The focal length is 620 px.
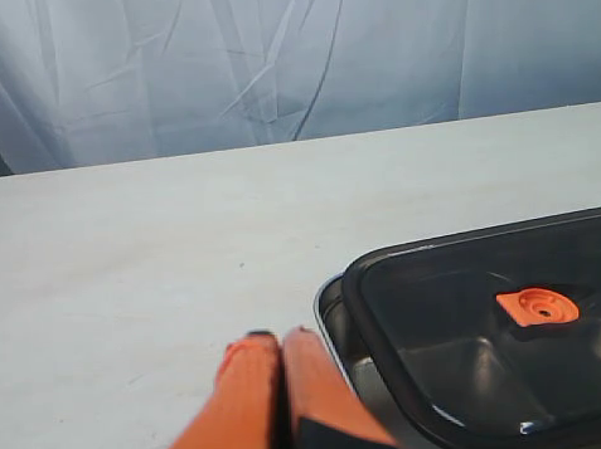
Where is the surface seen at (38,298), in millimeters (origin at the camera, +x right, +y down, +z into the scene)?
(-194, 55, 455)

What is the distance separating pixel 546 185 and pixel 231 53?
370 millimetres

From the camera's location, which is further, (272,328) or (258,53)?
(258,53)

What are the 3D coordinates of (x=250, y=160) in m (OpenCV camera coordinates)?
(-0.054, -0.068, 0.655)

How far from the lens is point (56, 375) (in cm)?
38.8

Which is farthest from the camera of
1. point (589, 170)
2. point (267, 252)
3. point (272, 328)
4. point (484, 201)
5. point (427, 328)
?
point (589, 170)

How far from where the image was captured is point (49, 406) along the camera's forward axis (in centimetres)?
36.5

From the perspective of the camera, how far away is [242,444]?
0.078 meters

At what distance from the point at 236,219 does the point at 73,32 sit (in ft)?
0.986

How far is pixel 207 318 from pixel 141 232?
0.138m

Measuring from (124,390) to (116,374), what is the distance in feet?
0.052

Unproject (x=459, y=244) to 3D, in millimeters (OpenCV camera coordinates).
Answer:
(93, 12, 370)

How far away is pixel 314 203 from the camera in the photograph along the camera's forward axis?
57.2 cm

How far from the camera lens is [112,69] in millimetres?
690

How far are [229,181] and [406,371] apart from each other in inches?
14.28

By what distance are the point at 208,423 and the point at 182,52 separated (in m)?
0.667

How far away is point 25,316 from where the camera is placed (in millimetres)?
438

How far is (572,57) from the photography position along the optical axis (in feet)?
2.664

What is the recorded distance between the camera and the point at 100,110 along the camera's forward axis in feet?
2.327

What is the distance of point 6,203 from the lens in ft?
1.915

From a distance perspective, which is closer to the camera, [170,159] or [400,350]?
[400,350]

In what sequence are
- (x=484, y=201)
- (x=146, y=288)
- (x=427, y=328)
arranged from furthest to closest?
(x=484, y=201) > (x=146, y=288) > (x=427, y=328)

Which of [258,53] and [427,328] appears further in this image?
[258,53]
